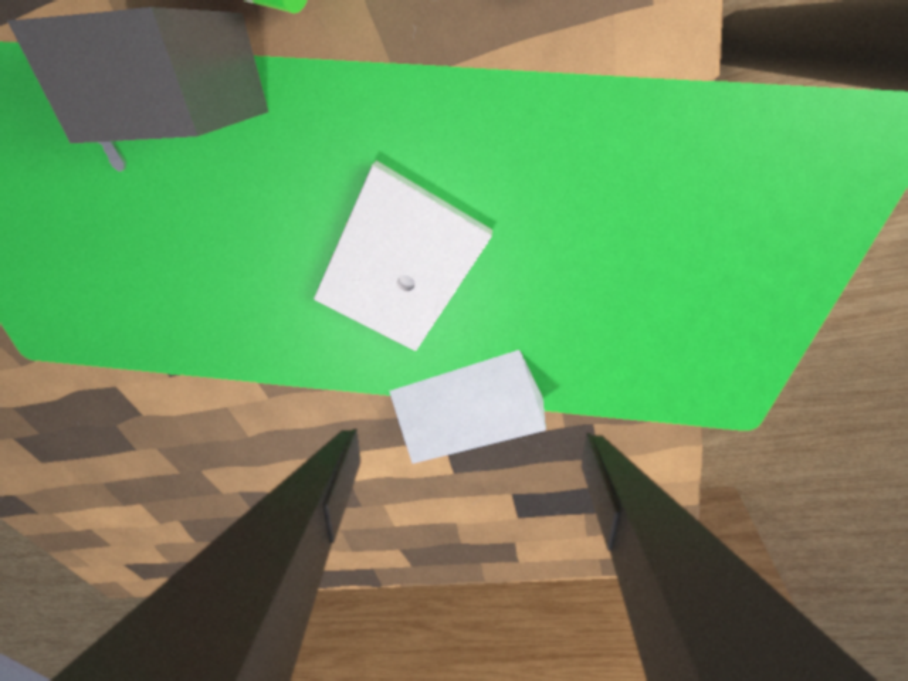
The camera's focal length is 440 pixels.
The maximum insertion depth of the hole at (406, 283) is 0.004 m.
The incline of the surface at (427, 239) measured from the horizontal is 0 deg.
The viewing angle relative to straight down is 35 deg.
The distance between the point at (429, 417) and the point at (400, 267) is 0.113 m.
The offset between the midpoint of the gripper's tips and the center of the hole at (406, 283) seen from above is 0.055 m.
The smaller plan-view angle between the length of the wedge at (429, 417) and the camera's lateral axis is 26 deg.
